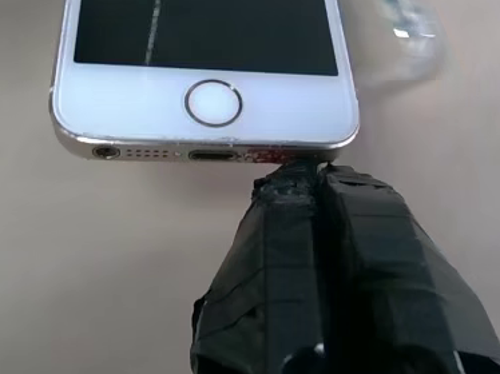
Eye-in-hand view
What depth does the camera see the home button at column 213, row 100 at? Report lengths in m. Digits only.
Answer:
0.099
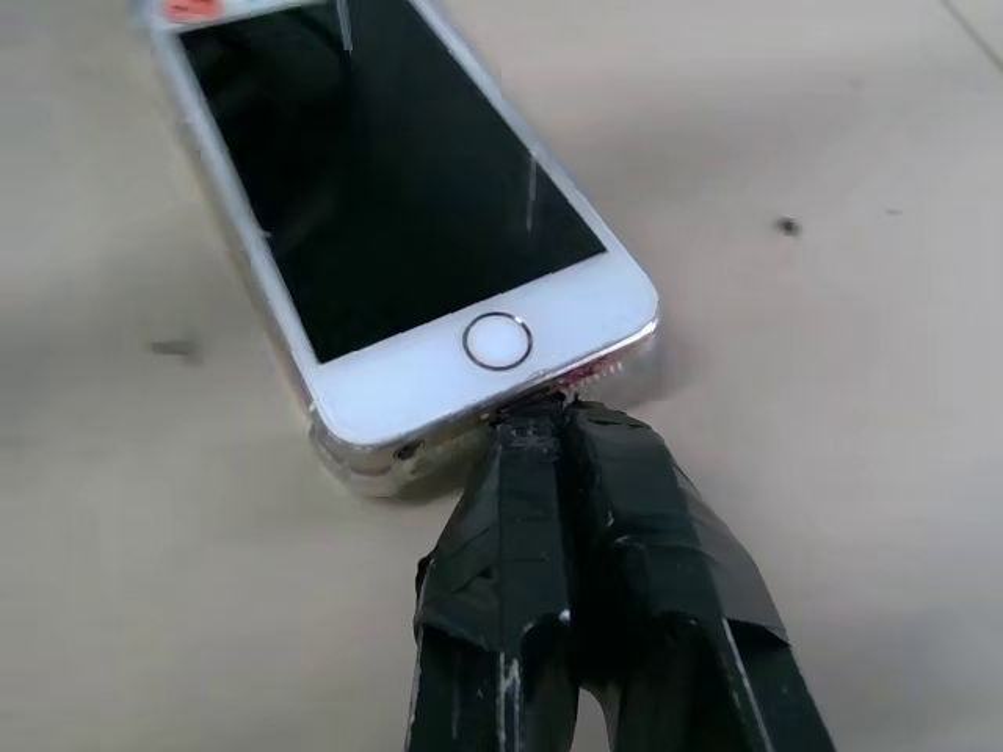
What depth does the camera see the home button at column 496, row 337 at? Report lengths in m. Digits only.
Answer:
0.096
